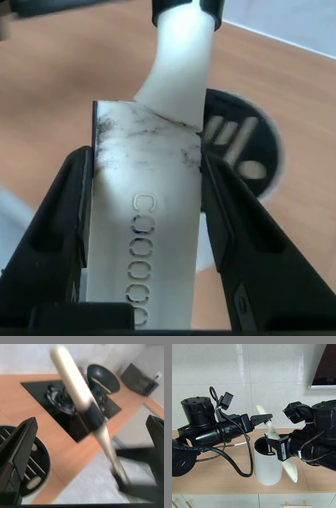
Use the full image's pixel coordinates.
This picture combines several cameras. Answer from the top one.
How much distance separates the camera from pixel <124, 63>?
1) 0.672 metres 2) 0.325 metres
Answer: 1) 0.672 metres
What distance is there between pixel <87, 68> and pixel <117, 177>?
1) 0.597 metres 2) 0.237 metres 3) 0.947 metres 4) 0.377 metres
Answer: 1) 0.597 metres
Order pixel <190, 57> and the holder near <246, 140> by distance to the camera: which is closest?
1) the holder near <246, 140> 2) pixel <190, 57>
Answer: 2) pixel <190, 57>
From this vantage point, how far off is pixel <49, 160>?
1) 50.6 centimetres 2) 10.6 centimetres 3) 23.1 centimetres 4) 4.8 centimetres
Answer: 1) 50.6 centimetres
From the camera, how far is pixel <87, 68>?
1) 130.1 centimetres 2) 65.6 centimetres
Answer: 2) 65.6 centimetres
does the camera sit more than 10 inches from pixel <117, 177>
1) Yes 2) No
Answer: 2) No
